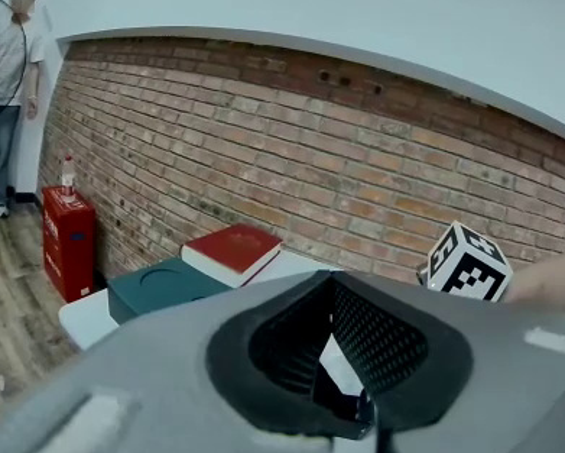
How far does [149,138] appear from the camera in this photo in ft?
2.938

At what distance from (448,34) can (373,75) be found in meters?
0.280

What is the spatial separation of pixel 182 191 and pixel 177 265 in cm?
55.2

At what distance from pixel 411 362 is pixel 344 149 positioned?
2.230 feet

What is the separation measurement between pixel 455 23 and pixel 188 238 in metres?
1.236

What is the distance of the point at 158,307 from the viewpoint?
12.10 inches

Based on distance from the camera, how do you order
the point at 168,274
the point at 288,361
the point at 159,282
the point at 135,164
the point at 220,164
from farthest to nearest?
the point at 135,164, the point at 220,164, the point at 168,274, the point at 159,282, the point at 288,361

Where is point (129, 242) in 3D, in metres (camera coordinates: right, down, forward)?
(-0.778, 0.113, 1.063)

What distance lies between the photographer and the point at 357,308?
8.5 cm

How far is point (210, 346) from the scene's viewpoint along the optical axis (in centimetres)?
5.9

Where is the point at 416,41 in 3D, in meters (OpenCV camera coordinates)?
(0.365, -0.504, 0.385)

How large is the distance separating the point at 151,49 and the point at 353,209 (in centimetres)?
123.5

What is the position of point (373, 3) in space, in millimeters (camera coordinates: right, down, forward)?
(248, -650, 389)

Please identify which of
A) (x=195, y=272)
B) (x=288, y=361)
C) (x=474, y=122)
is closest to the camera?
(x=288, y=361)

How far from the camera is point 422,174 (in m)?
0.590

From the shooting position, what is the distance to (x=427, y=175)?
587 mm

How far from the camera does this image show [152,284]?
1.134ft

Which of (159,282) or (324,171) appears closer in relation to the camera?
(159,282)

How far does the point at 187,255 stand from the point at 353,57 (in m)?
0.728

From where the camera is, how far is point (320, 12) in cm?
44.6

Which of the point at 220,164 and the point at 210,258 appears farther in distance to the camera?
the point at 220,164

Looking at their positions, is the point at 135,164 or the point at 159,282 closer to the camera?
the point at 159,282

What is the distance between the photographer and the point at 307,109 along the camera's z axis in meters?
0.659
